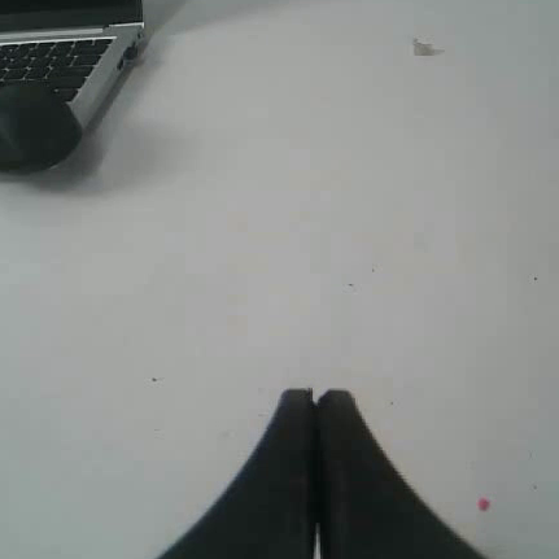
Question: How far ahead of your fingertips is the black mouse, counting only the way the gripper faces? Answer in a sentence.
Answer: The axial distance from the jaws to the black mouse is 0.290 m.

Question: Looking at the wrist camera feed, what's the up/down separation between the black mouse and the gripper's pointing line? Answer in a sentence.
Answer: In the tool frame, the up-or-down offset from the tool line to the black mouse is 0.012 m up.

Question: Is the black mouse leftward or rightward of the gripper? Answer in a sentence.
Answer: In this image, the black mouse sits on the gripper's left.

